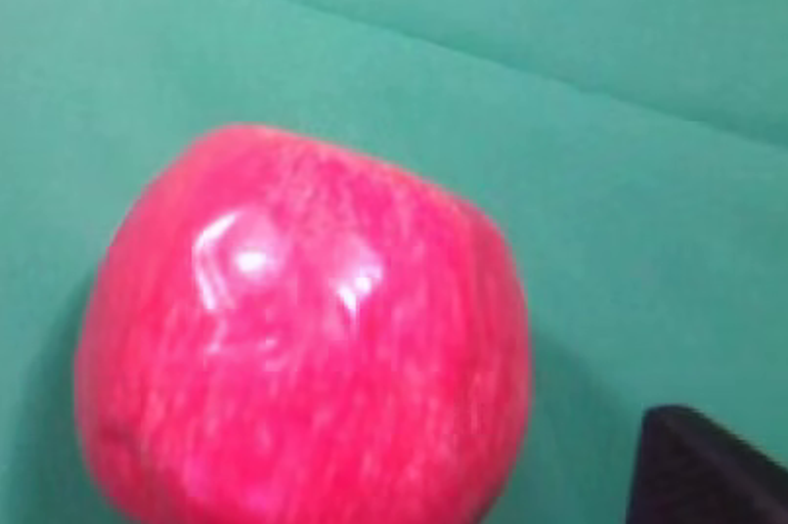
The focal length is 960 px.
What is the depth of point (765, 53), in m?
0.223
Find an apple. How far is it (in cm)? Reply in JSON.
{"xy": [302, 362], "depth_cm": 13.2}
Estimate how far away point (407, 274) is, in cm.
13.8
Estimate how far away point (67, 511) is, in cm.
20.2
